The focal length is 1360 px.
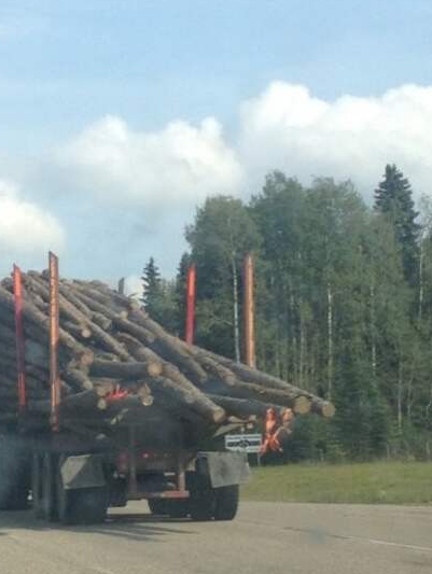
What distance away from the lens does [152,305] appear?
3313 cm

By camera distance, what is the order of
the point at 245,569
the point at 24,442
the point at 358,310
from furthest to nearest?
1. the point at 358,310
2. the point at 24,442
3. the point at 245,569

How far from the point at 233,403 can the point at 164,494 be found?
207cm

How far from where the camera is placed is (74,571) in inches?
590

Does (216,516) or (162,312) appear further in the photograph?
(162,312)

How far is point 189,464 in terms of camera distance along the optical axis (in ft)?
71.5

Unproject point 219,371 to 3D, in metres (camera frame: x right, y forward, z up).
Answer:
(0.05, 21.15, -1.31)

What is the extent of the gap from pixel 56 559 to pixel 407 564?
432cm

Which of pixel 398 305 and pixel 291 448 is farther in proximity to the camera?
pixel 398 305

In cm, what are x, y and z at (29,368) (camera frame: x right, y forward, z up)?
(-326, 2369, -143)

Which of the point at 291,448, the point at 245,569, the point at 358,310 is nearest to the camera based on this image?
the point at 245,569

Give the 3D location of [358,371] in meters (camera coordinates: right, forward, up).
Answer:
(5.75, 55.02, -3.40)

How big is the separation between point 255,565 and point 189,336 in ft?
26.8

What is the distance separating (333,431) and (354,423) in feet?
12.9

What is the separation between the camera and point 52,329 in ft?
71.0

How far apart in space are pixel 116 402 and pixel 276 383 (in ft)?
8.63

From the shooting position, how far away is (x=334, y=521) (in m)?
22.6

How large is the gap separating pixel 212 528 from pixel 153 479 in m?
1.32

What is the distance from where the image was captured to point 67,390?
21332mm

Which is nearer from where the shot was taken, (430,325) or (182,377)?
(182,377)

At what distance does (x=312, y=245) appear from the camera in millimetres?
59343

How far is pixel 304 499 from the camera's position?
31.6 metres

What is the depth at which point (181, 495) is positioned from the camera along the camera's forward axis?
21.5 meters
